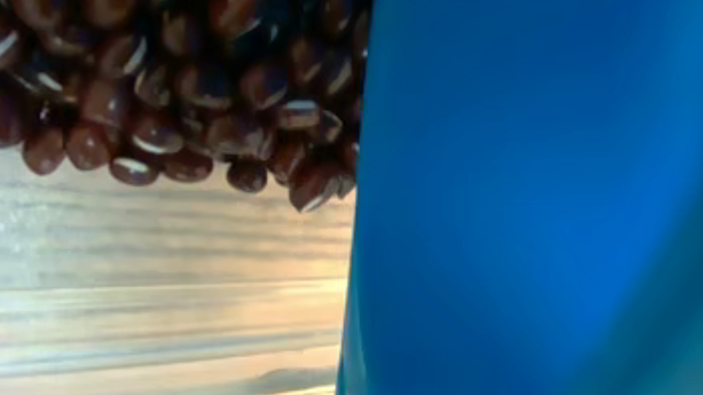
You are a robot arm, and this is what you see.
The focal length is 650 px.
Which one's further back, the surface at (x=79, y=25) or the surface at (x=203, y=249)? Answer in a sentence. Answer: Of the two, the surface at (x=79, y=25) and the surface at (x=203, y=249), the farther is the surface at (x=203, y=249).
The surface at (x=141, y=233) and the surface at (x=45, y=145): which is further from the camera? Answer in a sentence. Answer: Comparing how far the surface at (x=141, y=233) and the surface at (x=45, y=145) are from the camera, the farther is the surface at (x=141, y=233).
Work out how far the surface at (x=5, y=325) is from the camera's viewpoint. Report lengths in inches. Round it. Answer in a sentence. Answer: The picture puts the surface at (x=5, y=325) at a depth of 6 in.
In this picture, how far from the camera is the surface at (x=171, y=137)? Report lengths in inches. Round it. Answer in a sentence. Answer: Relative to the camera, the surface at (x=171, y=137) sits at a depth of 3 in.
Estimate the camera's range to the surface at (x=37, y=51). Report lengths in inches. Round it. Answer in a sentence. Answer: The camera is separated from the surface at (x=37, y=51) by 3 in.
